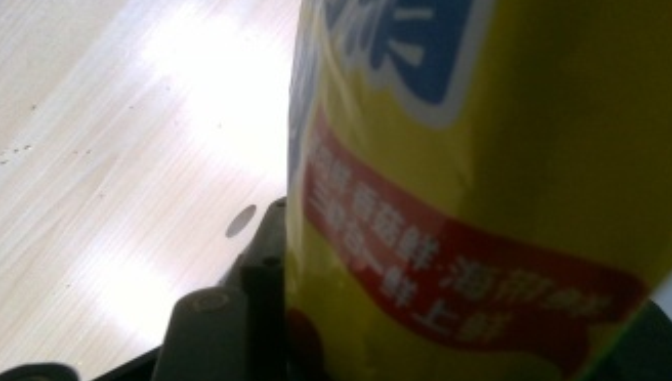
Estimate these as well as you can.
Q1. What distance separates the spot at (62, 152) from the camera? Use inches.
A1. Estimated at 9.4 inches.

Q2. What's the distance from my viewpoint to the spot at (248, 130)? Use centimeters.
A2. About 38.4 centimeters.

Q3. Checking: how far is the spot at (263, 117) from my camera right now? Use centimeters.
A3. About 38.9 centimeters from the camera.

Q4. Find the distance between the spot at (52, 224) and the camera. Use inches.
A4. The spot at (52, 224) sits about 10.7 inches away.

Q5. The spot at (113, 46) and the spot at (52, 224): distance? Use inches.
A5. ~5.0 inches

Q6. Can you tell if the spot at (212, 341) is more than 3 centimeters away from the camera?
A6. Yes.

